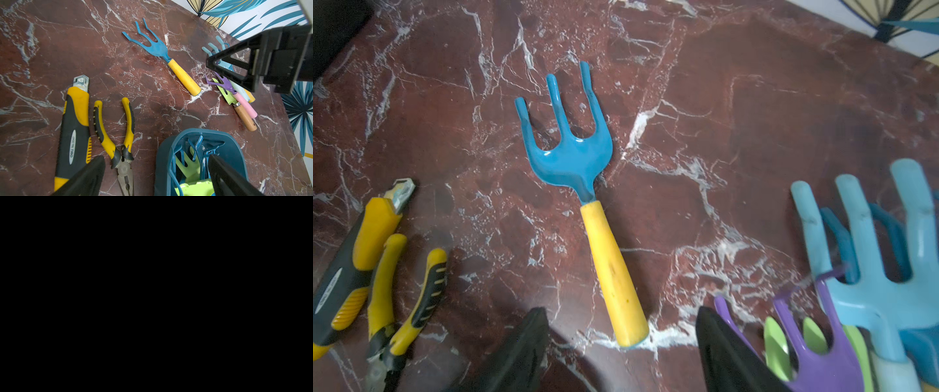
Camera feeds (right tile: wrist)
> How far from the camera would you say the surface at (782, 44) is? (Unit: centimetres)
19.5 centimetres
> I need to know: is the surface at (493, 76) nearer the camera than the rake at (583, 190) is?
no
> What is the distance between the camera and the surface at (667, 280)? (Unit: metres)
0.180 metres
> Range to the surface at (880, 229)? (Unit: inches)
6.7 inches
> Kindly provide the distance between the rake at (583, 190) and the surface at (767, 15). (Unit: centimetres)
22.2 centimetres
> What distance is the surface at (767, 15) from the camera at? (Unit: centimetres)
19.9 centimetres
